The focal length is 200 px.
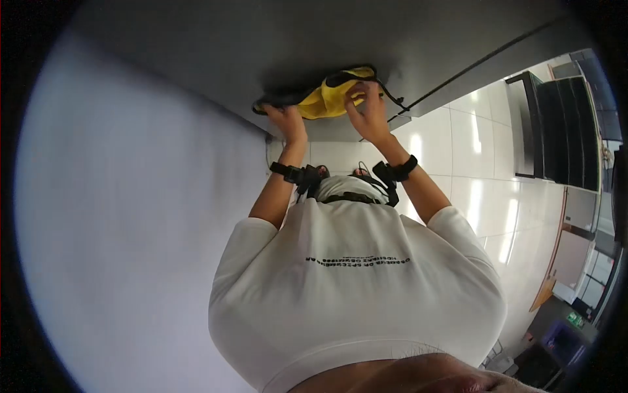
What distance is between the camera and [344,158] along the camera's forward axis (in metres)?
1.64

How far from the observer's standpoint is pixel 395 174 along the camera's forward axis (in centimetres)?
40.5

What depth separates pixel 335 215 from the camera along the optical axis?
0.40 m

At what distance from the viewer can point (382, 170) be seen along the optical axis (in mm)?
427

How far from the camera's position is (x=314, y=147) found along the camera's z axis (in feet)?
4.96

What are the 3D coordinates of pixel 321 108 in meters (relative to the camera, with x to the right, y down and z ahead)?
(-0.003, -0.197, 0.420)

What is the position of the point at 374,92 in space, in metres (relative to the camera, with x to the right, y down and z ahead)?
(0.093, -0.187, 0.319)

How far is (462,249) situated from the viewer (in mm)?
261

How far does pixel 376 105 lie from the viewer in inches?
13.20

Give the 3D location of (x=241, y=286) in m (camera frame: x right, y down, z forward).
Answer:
(-0.108, 0.119, 0.233)

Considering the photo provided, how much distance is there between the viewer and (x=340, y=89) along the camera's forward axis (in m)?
0.35

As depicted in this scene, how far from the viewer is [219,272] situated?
0.886 ft
